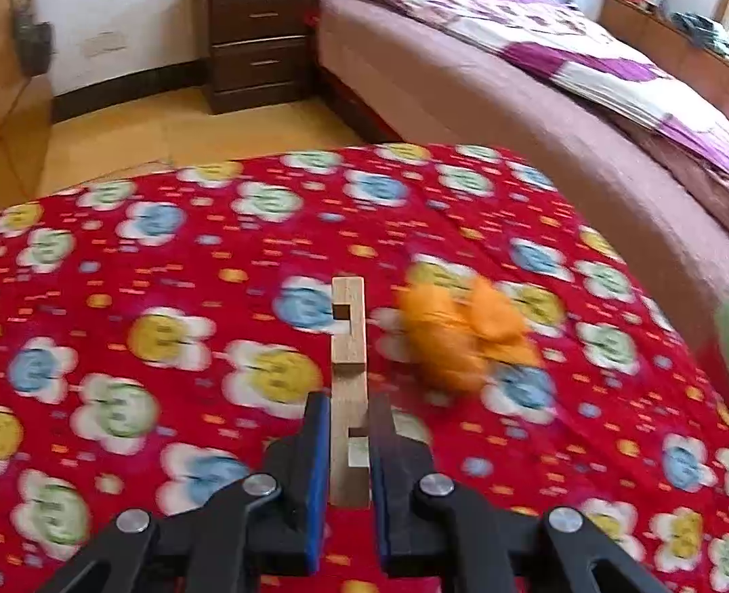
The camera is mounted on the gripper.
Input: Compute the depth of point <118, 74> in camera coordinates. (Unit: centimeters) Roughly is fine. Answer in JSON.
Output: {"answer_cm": 131}
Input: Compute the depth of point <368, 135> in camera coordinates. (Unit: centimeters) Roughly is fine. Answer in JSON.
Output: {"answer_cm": 129}
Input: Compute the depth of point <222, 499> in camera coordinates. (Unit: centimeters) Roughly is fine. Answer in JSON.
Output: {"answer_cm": 7}
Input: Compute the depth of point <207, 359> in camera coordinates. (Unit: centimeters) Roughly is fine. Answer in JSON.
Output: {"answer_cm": 18}
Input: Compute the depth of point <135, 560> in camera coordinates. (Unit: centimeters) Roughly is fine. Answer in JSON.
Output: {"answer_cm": 5}
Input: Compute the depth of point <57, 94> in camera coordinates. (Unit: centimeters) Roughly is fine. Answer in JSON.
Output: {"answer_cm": 121}
